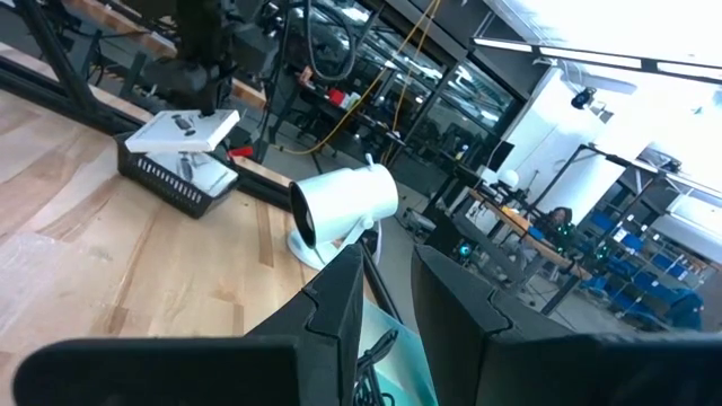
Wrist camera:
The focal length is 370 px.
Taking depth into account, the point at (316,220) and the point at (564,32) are 4.4 metres apart.
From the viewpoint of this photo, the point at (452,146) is 4.5 metres away.
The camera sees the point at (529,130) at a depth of 4.4 metres.
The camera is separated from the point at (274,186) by 0.7 metres.
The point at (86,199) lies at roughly 0.4 metres from the camera.
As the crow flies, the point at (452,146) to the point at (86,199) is 4.4 metres.
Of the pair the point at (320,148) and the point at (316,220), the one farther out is the point at (320,148).
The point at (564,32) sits 3.8 metres from the camera.
